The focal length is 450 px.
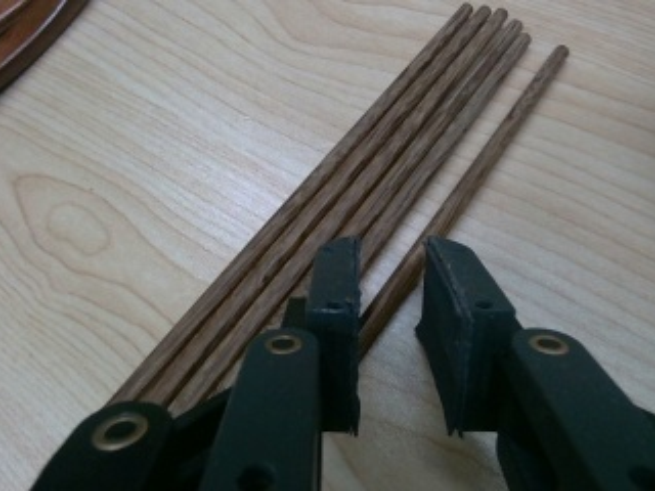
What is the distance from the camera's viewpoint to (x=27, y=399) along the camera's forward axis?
0.118 metres

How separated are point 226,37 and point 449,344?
138 mm

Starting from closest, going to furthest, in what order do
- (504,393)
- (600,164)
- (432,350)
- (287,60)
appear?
(504,393) < (432,350) < (600,164) < (287,60)

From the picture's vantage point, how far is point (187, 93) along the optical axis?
0.153 meters

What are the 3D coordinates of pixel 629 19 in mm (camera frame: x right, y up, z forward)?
(99, 74, 139)

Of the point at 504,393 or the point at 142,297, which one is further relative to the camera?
the point at 142,297

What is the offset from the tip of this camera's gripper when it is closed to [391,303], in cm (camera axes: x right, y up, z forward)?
(0.1, -0.8, 0.2)

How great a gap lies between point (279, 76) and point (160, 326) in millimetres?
88

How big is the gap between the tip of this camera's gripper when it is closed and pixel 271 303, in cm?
3.1

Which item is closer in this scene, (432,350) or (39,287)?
(432,350)

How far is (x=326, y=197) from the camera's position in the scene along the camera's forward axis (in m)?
0.124

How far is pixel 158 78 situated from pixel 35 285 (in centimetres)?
7.9

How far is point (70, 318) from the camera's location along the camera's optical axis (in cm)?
12.6

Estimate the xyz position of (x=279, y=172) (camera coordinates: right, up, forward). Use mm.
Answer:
(-14, 22, 135)

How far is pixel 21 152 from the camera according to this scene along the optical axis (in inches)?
6.05

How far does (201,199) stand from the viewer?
0.135 m

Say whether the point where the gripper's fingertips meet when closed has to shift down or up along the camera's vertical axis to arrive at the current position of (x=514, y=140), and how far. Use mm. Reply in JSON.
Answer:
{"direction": "up", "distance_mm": 38}

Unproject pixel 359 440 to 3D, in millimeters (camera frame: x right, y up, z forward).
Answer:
(7, -45, 102)

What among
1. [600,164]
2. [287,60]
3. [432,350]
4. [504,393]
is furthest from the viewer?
[287,60]

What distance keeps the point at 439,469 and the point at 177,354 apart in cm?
6.8

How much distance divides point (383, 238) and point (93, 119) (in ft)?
0.359

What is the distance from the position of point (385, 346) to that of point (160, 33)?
0.141m

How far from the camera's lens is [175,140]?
146 mm

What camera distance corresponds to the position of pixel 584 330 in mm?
104

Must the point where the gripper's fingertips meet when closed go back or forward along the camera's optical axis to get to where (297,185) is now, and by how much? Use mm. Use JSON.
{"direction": "forward", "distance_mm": 20}

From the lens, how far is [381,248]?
0.392 feet

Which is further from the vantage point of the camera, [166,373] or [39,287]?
[39,287]
